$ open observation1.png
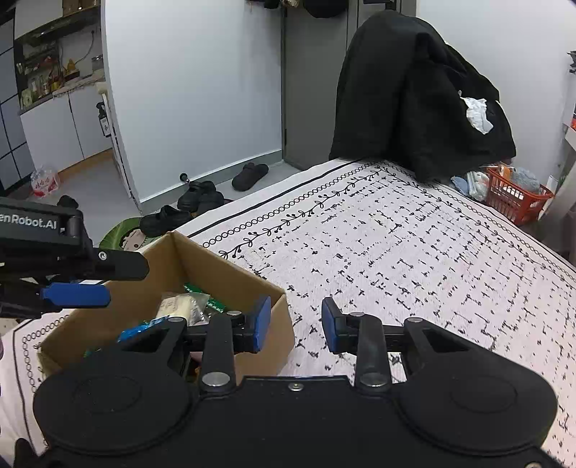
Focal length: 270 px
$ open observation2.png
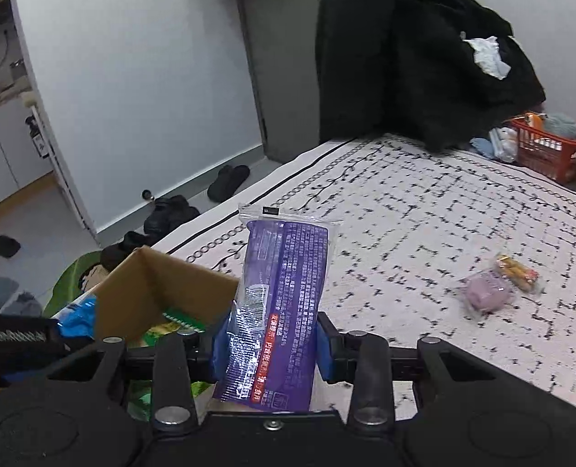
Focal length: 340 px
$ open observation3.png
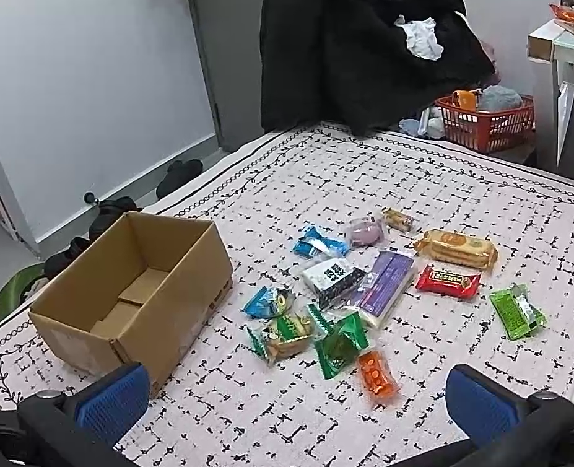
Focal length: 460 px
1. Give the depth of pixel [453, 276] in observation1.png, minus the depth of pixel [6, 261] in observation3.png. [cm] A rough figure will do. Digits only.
-127
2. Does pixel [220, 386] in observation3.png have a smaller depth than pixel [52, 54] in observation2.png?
yes
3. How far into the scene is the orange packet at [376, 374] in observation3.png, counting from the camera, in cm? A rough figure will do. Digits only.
41
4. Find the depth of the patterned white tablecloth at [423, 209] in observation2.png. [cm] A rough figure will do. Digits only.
42
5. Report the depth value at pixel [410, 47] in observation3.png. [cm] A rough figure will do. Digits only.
88
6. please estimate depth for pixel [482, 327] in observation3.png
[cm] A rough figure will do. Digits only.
46
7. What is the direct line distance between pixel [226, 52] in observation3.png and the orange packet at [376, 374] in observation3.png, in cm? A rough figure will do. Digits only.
164
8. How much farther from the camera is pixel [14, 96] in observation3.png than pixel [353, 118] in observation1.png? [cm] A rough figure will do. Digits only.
79
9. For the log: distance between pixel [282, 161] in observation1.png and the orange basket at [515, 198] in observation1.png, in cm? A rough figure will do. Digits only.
147
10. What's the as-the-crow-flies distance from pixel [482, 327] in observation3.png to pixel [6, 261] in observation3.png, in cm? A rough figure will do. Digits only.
175
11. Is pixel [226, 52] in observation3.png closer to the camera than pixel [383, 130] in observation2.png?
no
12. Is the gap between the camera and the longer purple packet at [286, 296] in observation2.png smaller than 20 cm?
yes
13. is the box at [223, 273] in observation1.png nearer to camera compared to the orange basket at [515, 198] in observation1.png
yes
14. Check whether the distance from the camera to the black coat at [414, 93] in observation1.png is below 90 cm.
yes
